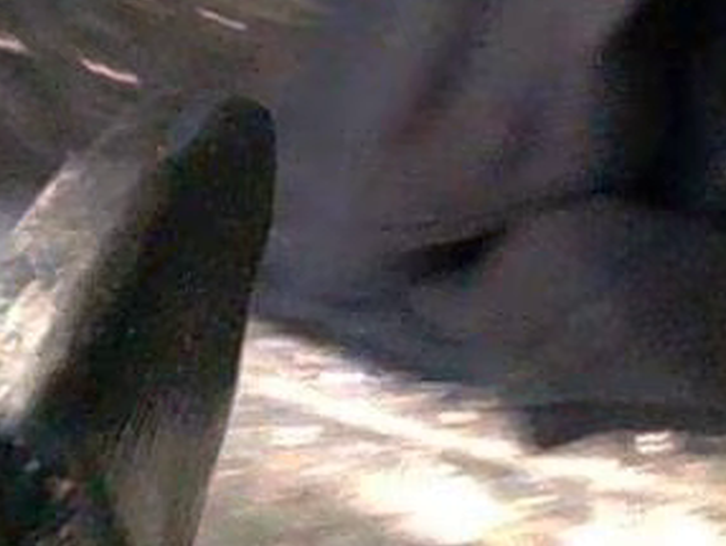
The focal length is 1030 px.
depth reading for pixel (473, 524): 16.0 cm
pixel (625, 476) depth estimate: 16.0 cm
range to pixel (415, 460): 17.3 cm
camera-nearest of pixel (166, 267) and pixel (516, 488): pixel (166, 267)
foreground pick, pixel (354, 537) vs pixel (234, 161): pixel (234, 161)
